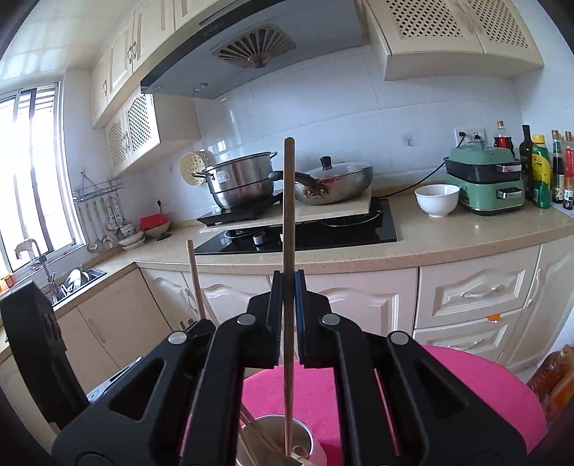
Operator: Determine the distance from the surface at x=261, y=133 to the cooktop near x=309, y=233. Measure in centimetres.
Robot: approx. 65.5 cm
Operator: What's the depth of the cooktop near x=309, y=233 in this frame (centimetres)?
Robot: approx. 72.9 cm
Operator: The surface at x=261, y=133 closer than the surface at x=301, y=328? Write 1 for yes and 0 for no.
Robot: 0
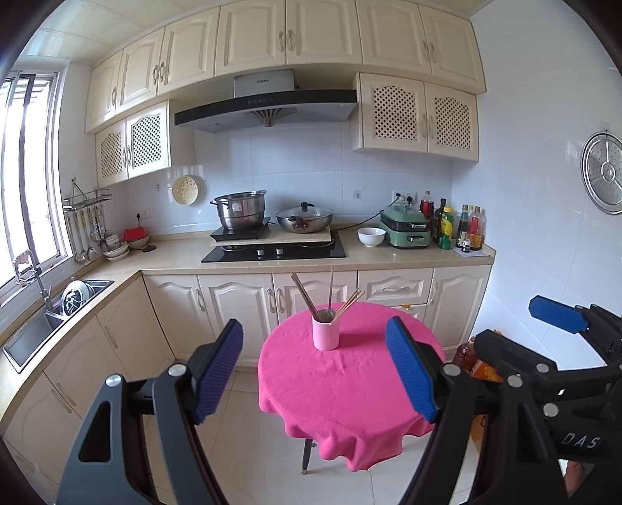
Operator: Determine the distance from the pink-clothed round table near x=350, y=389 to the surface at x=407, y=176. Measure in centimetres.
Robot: approx. 142.5 cm
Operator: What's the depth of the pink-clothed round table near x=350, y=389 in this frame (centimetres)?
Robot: approx. 55.7 cm
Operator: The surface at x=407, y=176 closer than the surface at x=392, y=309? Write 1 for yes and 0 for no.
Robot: 0
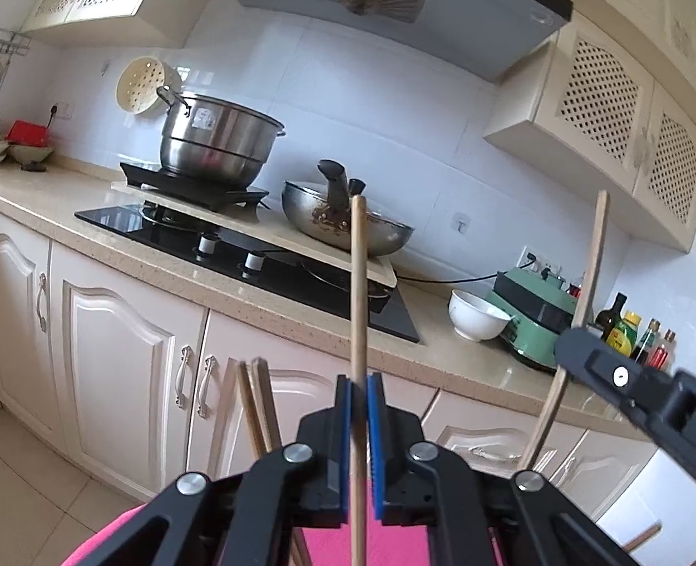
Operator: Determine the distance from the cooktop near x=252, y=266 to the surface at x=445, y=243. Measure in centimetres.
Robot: approx. 67.4 cm
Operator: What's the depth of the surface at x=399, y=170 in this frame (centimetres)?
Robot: approx. 101.8 cm
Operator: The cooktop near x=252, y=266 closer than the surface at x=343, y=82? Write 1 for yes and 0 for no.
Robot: 1
